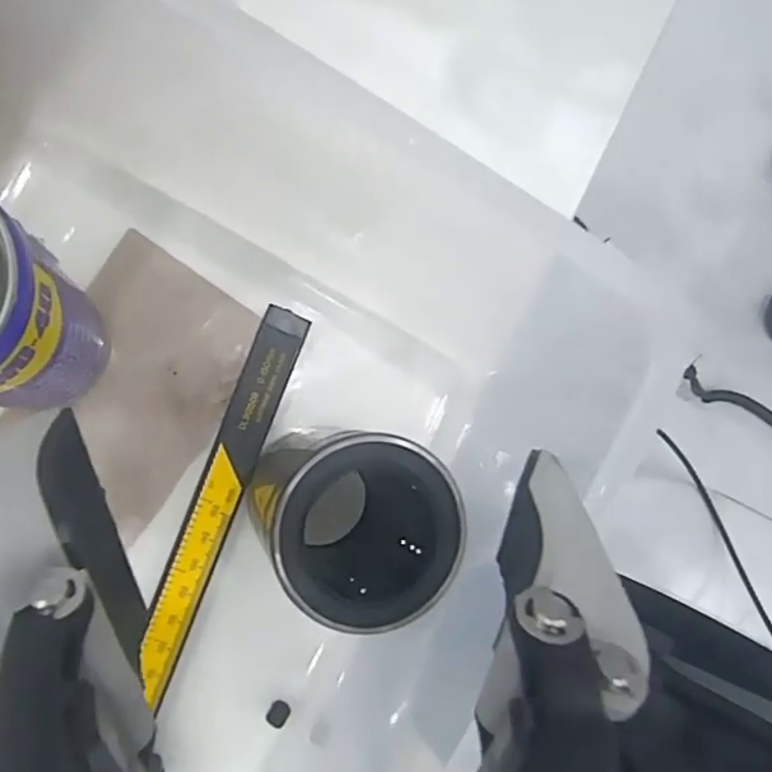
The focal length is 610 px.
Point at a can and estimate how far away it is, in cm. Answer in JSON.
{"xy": [358, 520], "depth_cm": 21.8}
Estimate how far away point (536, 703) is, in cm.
7.9
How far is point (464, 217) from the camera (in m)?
0.139
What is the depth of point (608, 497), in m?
0.135
